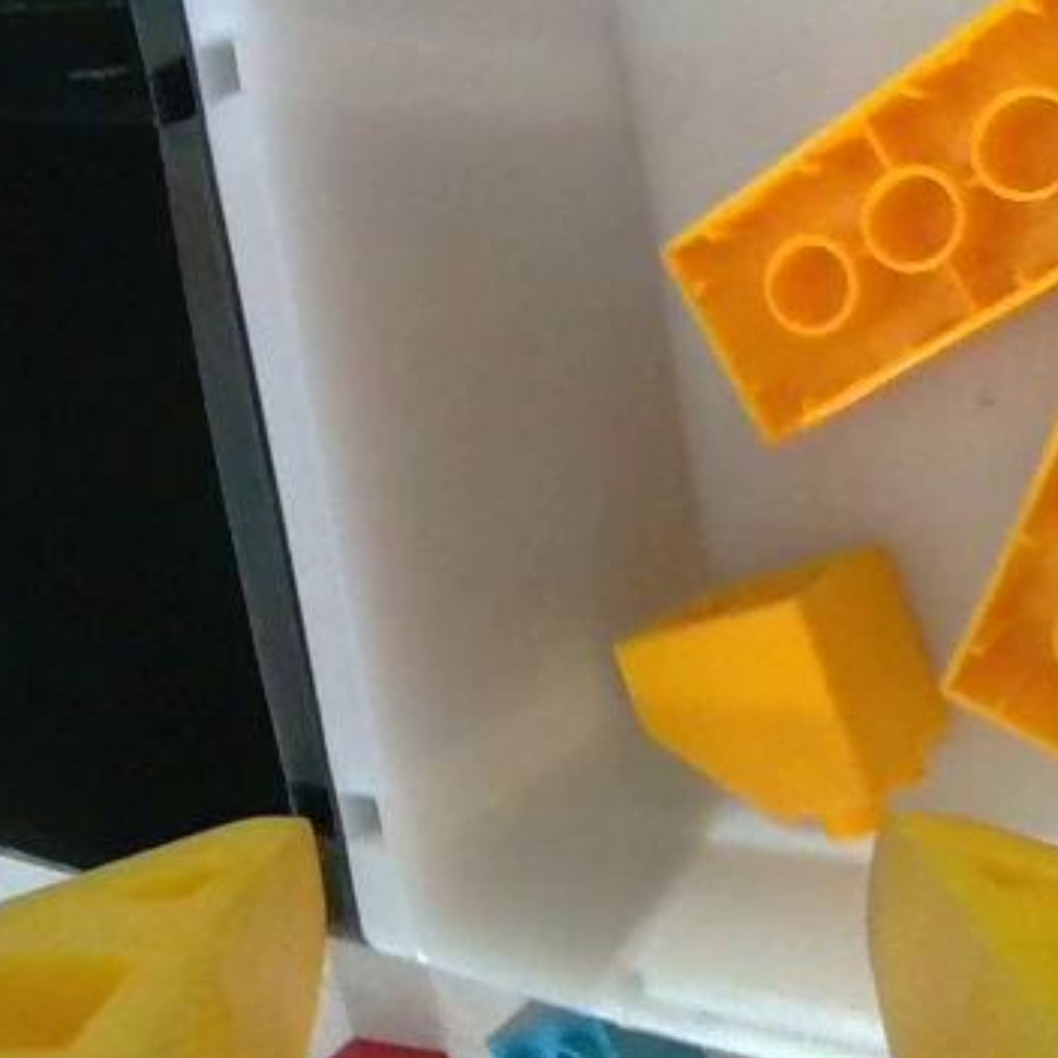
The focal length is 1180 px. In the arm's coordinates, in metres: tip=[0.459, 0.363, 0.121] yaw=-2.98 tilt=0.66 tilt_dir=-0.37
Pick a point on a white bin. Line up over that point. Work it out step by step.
White bin: pixel (440, 308)
Going straight down, the gripper lands at: (955, 587)
Offset right in the picture ≈ -0.051 m
Offset up in the picture ≈ 0.042 m
Picture right, in the arm's axes = (cos(yaw), sin(yaw)) = (cos(-2.98), sin(-2.98)) = (-0.987, -0.161)
Picture up, in the arm's axes = (-sin(yaw), cos(yaw)) = (0.161, -0.987)
Move = offset right × picture right + offset up × picture up = -0.051 × (-0.987, -0.161) + 0.042 × (0.161, -0.987) = (0.057, -0.033) m
New position = tip + move = (0.459, 0.363) + (0.057, -0.033) = (0.516, 0.330) m
Distance to move = √(0.057² + (-0.033)²) = 0.066 m
Lined up before moving (within 0.02 m)? 0.066 ≥ 0.02, so no
